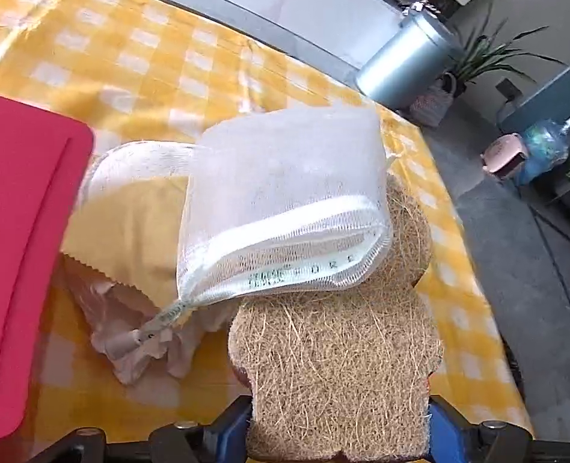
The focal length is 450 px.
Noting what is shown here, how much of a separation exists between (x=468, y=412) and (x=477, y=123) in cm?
231.7

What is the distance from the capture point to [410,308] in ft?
0.473

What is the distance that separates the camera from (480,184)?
1923 mm

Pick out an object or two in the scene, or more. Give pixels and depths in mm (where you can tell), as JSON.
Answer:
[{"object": "yellow checked tablecloth", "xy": [114, 60], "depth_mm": 361}, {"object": "bread-shaped loofah sponge", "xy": [340, 379], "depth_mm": 133}, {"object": "yellow cloth", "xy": [126, 240], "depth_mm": 234}, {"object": "white mesh bag", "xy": [282, 216]}]

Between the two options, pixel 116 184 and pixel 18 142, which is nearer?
pixel 18 142

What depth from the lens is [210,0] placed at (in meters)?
1.457

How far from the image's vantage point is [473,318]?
0.451 metres

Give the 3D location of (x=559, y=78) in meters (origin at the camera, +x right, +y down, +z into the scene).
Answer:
(1.496, -0.933, 2.100)

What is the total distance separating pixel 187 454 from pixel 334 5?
1.776 metres

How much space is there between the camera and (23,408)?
9.1 cm

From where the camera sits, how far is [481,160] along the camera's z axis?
2.138m

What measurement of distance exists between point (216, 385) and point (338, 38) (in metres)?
1.715

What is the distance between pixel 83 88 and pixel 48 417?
247 millimetres

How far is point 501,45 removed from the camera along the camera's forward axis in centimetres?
191.6

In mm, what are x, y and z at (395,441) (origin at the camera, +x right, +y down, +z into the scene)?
(33, 63, 123)

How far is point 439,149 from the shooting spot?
1.835m

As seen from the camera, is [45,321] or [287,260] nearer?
[287,260]

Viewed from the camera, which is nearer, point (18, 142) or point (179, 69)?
point (18, 142)
